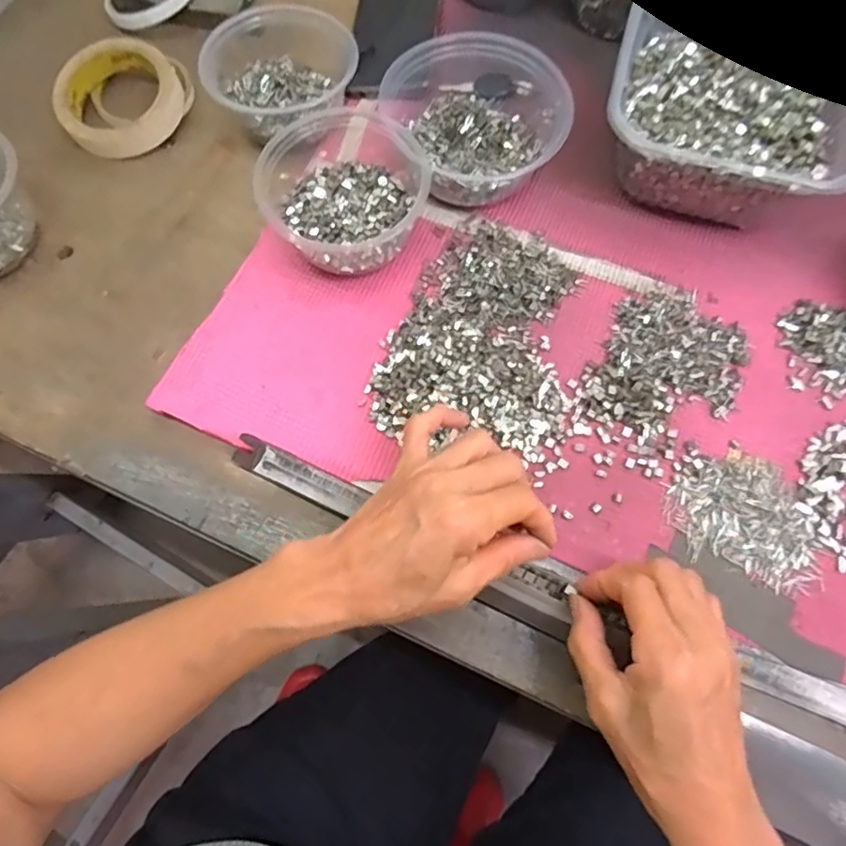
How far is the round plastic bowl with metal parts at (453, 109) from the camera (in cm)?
44.5
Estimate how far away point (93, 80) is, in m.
0.463
